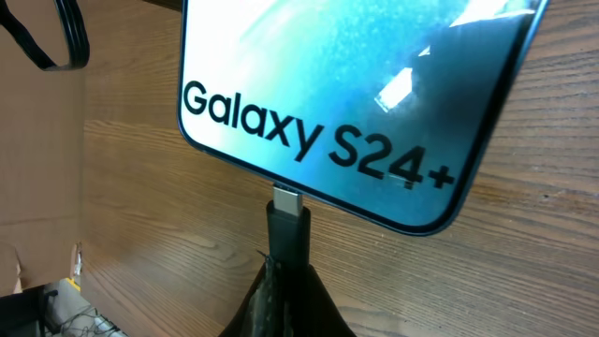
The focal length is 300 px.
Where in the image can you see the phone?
(356, 84)

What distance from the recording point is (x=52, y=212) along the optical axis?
2.217 ft

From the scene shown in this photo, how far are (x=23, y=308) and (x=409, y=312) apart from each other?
152.55 inches

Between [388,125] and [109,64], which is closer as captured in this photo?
[388,125]

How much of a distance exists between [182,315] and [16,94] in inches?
21.53

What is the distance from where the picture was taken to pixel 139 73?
555mm

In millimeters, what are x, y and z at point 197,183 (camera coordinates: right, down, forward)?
(-156, 25, 474)

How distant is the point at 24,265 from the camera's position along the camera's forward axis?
25.54 inches

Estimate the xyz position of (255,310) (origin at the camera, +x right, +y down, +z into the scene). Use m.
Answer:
(-0.009, 0.031, 0.064)

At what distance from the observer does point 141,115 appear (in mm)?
555

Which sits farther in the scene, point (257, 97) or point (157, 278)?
point (157, 278)

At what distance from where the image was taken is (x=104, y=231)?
2.135 feet

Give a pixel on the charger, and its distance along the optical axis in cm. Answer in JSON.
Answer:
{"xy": [286, 220], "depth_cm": 8.4}

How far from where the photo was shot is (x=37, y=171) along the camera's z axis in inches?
25.35

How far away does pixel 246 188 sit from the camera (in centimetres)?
41.6

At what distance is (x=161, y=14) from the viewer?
51.3 centimetres

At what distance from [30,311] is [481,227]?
13.087 feet

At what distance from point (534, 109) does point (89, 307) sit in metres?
3.234

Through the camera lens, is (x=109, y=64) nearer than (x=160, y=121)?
No
